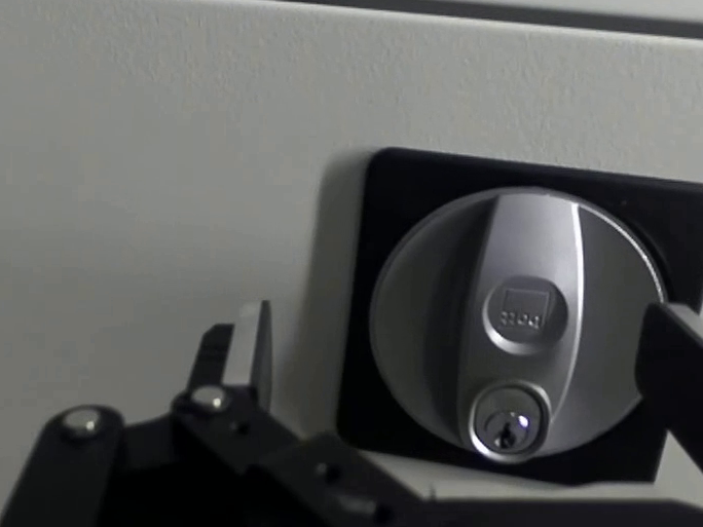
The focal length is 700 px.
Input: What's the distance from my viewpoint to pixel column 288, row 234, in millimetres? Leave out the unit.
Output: 203
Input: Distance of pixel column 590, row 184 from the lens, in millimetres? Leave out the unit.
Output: 186
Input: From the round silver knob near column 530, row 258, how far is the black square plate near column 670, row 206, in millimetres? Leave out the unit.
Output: 39
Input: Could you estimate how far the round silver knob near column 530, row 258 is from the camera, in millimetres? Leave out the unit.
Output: 183
